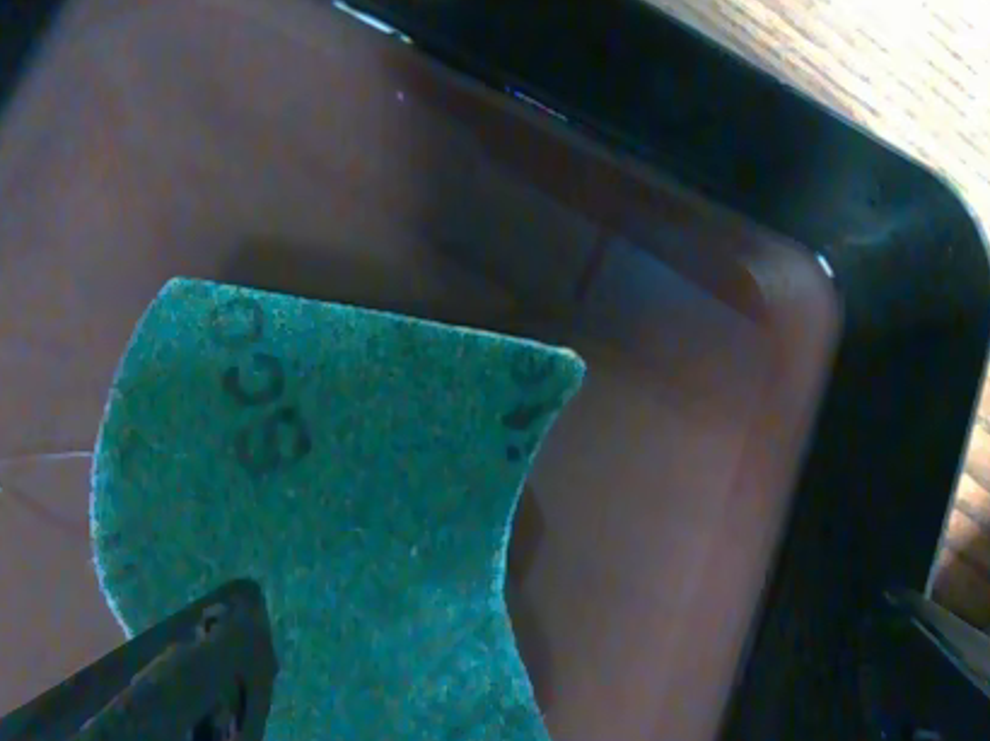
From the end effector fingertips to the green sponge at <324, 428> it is 5.0 cm.
